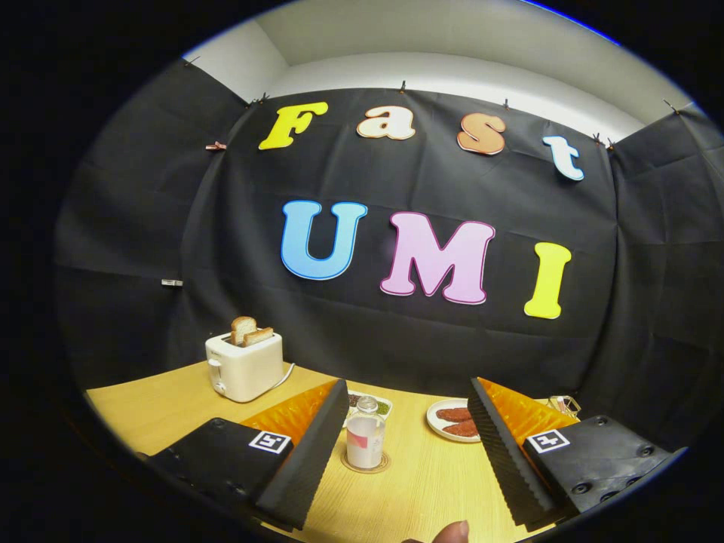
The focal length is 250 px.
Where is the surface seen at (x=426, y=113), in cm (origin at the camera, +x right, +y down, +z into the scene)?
(21.3, -73.6, 77.8)

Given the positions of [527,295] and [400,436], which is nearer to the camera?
[400,436]

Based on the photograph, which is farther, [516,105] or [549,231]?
[516,105]

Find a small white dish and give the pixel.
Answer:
(382, 408)

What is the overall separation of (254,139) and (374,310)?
1099 millimetres

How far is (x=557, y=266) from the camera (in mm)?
621

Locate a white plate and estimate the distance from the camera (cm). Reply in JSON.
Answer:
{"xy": [436, 419], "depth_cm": 46.8}

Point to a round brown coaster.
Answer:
[367, 470]

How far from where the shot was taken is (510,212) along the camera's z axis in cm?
67.8

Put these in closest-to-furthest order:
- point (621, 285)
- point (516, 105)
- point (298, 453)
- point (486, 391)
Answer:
point (298, 453)
point (486, 391)
point (621, 285)
point (516, 105)

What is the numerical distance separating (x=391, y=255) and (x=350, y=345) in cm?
36.4

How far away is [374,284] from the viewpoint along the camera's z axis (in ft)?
2.54

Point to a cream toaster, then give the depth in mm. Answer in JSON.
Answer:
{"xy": [244, 366], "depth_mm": 496}

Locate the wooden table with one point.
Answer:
[422, 483]

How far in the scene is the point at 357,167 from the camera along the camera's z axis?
82.1 cm

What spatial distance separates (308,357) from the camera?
2.703 feet

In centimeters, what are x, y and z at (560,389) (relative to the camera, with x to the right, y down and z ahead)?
(69.2, 50.0, 57.7)

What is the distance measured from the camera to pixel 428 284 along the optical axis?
28.71 inches

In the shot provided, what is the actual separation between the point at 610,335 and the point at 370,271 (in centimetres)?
90.9

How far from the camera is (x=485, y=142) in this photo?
0.72 m

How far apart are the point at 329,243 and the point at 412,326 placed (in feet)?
1.36

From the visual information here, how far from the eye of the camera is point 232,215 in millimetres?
955
